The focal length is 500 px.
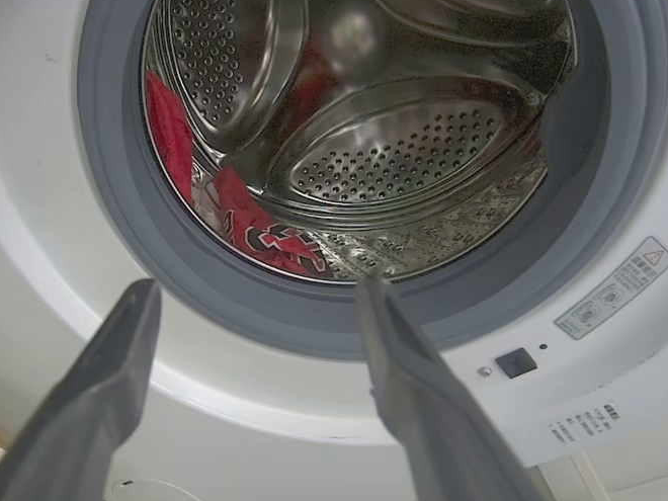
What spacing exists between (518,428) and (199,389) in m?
0.26

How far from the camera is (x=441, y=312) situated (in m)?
0.38

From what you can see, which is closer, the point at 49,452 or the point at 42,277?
the point at 49,452

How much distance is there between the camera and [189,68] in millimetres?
666

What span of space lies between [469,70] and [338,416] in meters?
0.46

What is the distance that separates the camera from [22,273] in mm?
352

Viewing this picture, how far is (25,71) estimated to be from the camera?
29.2 cm

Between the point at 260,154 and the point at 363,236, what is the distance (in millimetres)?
189

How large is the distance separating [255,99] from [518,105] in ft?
1.12

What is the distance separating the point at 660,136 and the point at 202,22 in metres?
0.54

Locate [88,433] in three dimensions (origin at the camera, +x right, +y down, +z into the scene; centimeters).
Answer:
(-3.7, 2.8, 7.2)

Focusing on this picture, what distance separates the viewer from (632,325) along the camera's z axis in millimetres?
363

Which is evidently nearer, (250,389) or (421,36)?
(250,389)

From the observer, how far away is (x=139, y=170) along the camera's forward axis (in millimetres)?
351

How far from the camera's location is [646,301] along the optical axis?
35.4 cm

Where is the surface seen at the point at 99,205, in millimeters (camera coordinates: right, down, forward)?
(-167, -32, 342)

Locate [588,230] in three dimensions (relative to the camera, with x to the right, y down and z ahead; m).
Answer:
(0.154, -0.012, 0.328)

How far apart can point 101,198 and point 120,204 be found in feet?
0.05

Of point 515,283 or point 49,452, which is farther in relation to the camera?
point 515,283

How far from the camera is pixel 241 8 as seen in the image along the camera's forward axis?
624 millimetres

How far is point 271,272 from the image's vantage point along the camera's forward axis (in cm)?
45.8

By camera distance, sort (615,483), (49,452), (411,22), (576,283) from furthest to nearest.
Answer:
(615,483) > (411,22) > (576,283) > (49,452)

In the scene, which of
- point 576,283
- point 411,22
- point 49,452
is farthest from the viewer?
point 411,22
